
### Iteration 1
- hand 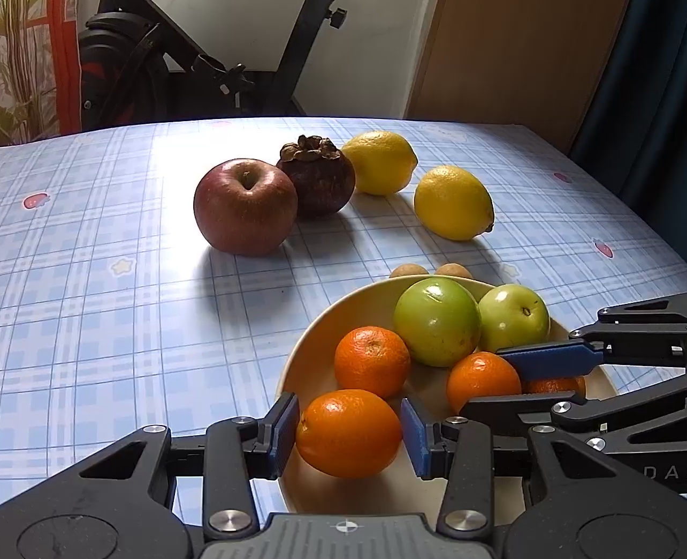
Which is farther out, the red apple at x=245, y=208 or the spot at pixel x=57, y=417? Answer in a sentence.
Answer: It would be the red apple at x=245, y=208.
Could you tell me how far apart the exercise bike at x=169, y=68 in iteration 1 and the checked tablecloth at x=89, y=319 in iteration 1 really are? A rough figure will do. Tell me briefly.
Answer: Close to 1.05 metres.
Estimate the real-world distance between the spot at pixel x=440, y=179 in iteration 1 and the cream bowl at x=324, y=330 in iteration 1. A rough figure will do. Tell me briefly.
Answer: Straight line: 0.16 metres.

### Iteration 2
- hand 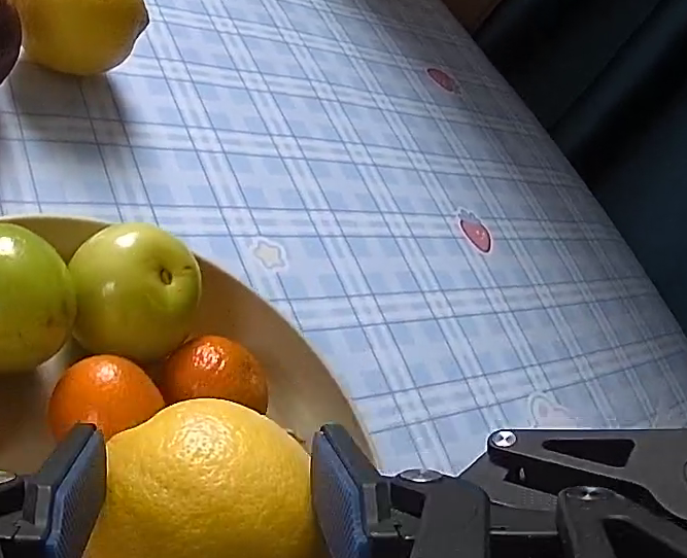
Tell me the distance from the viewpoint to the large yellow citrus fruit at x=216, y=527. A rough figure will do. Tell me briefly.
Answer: Roughly 0.14 metres.
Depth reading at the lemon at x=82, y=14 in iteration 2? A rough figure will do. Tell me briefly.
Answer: About 0.30 metres.
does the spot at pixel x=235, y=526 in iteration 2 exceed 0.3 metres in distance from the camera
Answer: No
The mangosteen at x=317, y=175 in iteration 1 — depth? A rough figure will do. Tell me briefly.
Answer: Estimated at 0.28 metres.
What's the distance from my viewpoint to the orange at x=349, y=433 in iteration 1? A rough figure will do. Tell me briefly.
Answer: 0.13 metres.
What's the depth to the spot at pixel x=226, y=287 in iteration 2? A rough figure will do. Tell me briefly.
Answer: Approximately 0.28 metres.
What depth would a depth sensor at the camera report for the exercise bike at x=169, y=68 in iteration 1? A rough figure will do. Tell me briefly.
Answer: Approximately 0.96 metres.
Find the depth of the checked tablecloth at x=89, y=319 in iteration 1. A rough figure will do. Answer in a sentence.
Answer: The camera is 0.21 metres from the checked tablecloth at x=89, y=319 in iteration 1.
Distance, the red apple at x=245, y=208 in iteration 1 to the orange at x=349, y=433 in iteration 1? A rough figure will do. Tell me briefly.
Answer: About 0.15 metres, straight-line.
